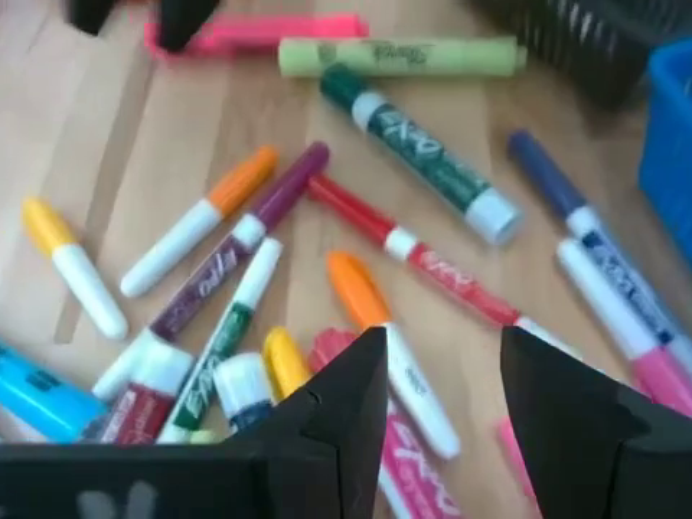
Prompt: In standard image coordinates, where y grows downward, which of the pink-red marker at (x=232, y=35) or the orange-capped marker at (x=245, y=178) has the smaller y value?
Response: the pink-red marker

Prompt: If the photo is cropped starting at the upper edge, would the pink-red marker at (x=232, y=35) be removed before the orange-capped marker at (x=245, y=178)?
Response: yes

